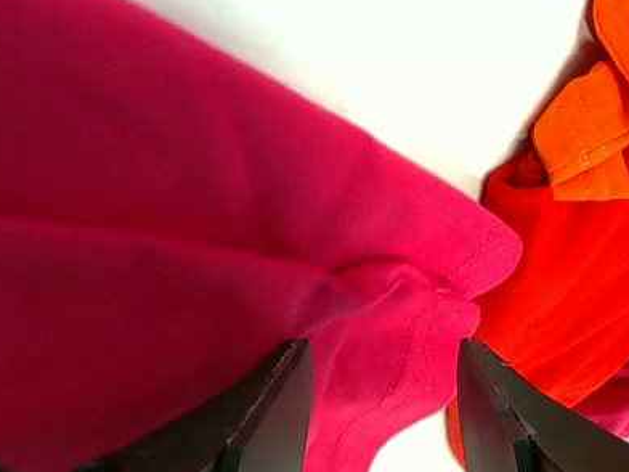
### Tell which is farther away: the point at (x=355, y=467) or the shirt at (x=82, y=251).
The point at (x=355, y=467)

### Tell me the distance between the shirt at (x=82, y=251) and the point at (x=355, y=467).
140 mm

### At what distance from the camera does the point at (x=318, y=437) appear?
185 mm

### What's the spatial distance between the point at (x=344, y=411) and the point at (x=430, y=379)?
29 mm

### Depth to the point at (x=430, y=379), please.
188 mm

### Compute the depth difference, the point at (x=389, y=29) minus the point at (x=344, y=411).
-39 mm

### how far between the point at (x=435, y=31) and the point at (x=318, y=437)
117 mm

